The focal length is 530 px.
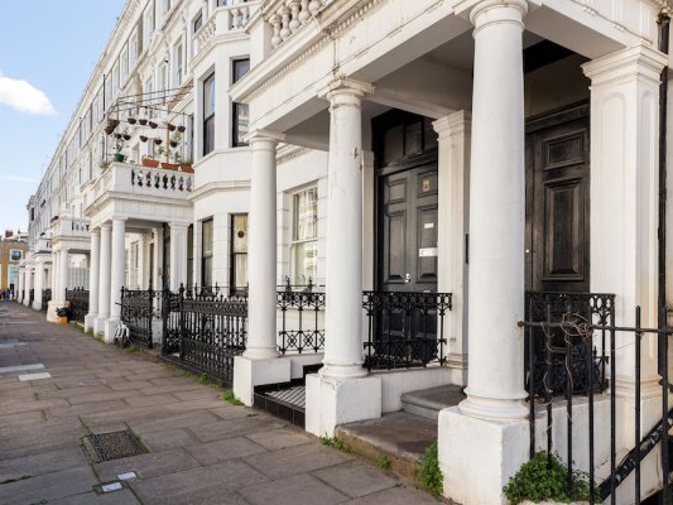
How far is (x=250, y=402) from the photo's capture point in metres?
6.70

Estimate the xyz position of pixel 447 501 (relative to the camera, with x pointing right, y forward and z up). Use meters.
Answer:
(0.79, 3.81, -1.77)

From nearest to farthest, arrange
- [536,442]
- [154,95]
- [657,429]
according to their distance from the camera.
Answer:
[536,442] < [657,429] < [154,95]

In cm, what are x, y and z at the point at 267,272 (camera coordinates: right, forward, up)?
(-89, 674, -25)

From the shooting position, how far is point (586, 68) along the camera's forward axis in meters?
4.72

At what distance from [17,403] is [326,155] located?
5.88 metres

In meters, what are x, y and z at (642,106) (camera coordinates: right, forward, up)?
(2.52, 4.49, 1.21)

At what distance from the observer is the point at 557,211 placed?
5.49 metres

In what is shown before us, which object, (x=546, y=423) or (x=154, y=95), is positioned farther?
(x=154, y=95)

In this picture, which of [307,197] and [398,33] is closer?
[398,33]

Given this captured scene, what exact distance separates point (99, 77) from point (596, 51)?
27.2 metres

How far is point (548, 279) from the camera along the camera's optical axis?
5.51 metres

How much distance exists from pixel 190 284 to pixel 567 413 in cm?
1290

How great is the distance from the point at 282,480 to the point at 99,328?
521 inches

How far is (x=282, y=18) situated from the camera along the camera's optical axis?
644 cm

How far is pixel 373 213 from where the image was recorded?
776 cm

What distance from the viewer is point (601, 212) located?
456 centimetres

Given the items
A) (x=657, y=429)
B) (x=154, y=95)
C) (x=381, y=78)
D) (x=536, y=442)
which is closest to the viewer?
(x=536, y=442)

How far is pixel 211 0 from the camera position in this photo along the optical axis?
1327cm

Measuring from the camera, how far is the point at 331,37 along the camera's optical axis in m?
5.48

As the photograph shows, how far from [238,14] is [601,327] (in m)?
11.6

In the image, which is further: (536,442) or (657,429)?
(657,429)

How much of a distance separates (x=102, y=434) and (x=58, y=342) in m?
10.7
